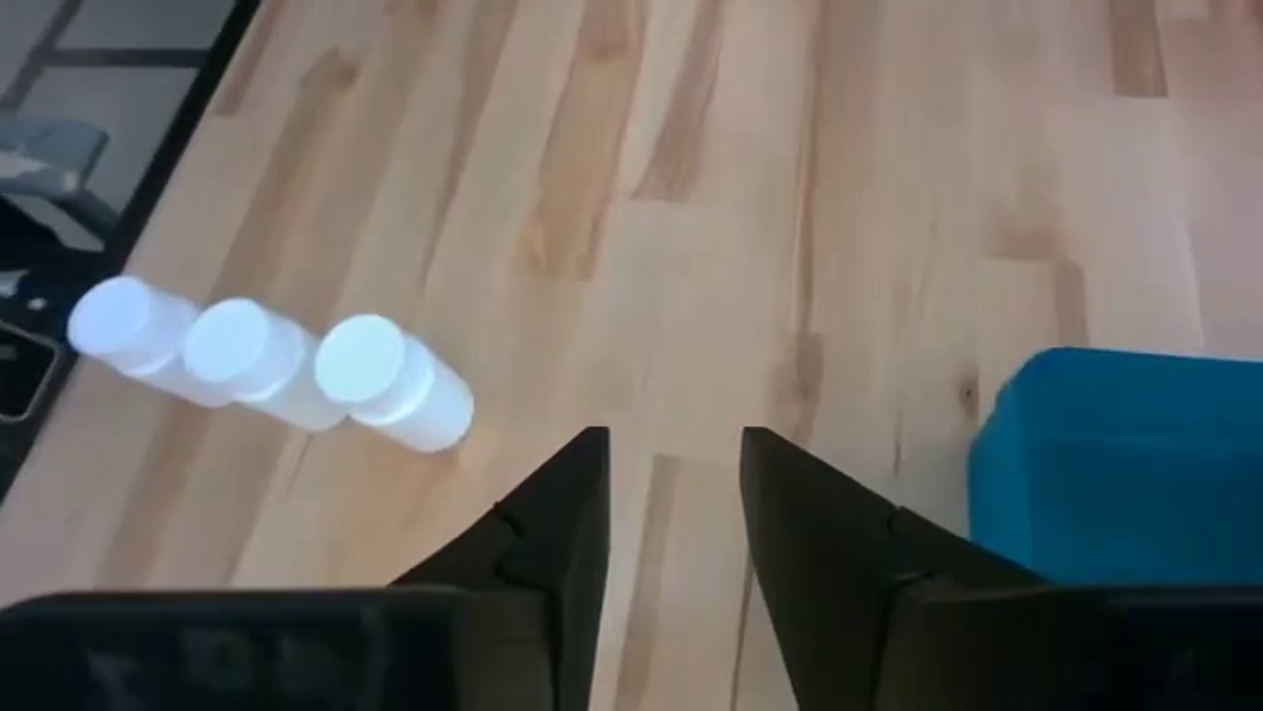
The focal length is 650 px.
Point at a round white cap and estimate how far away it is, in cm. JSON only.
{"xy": [129, 318], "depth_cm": 26.3}
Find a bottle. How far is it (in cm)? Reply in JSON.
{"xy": [383, 374], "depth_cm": 23.6}
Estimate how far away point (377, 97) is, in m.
0.39
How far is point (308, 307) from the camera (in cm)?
33.8
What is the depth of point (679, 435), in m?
0.28
